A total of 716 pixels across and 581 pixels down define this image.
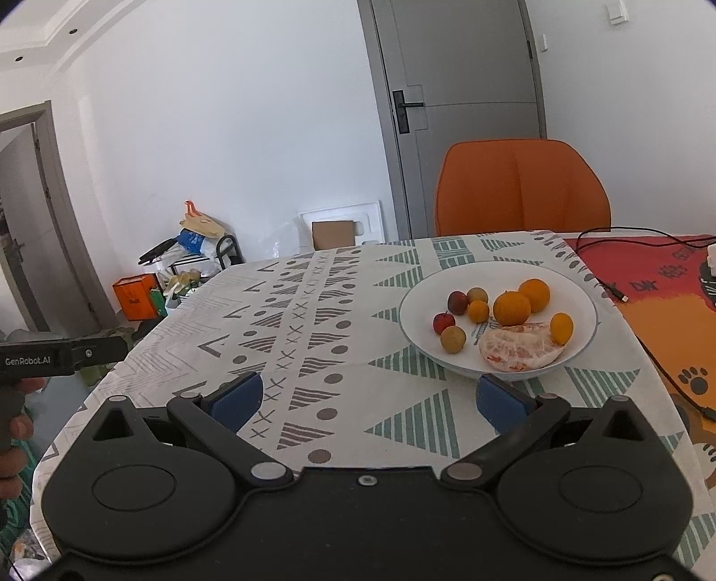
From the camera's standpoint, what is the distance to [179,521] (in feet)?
0.12

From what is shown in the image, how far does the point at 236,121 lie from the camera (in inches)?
63.54

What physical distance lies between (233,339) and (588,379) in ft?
1.35

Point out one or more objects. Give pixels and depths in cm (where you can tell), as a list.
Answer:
- orange chair (521, 188): 78.1 cm
- red-orange mat (648, 286): 35.6 cm
- small orange kumquat-like fruit (561, 328): 26.3 cm
- patterned tablecloth (313, 313): 43.8 cm
- white bowl (412, 308): 35.9 cm
- black cable (615, 292)

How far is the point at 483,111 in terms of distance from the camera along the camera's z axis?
1.46 metres

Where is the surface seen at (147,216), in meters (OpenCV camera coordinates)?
(-1.550, -0.556, 1.942)

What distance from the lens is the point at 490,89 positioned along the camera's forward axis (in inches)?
54.82

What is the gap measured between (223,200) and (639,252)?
79.94 inches

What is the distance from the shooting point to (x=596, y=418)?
0.222 ft

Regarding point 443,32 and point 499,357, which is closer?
point 499,357

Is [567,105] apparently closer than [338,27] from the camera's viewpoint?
Yes

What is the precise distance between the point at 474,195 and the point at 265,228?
145.3 centimetres

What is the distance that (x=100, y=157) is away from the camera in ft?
5.71

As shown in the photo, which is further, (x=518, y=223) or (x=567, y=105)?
(x=567, y=105)

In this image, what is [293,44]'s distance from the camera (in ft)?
4.53

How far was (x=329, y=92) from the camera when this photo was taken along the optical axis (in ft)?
4.95

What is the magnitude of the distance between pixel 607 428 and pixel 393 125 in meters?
1.75

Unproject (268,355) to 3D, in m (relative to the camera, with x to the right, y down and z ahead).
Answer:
(-0.117, 0.071, 0.378)
